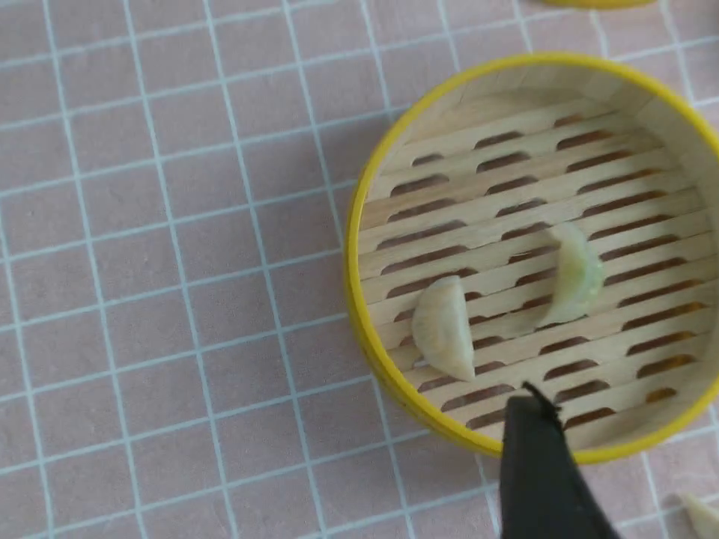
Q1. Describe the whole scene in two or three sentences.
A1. A round, yellow-rimmed steamer basket with a slatted base sits on a surface with a pale tile-like grid pattern. Two crescent-shaped pieces that look like dumplings lie inside it, one whitish and one pale green. A blurry dark gripper finger reaches in from the bottom, and parts of other objects show at the right edges.

Q2. What is the direct line distance between the point at (x=230, y=406) and the spot at (x=574, y=275)? [centimeters] Digits only.
A2. 21.0

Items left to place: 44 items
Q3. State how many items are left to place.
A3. There are 44 items left to place.

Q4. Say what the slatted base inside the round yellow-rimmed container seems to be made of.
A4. Wood or bamboo

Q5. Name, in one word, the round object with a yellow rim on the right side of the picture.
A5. Steamer

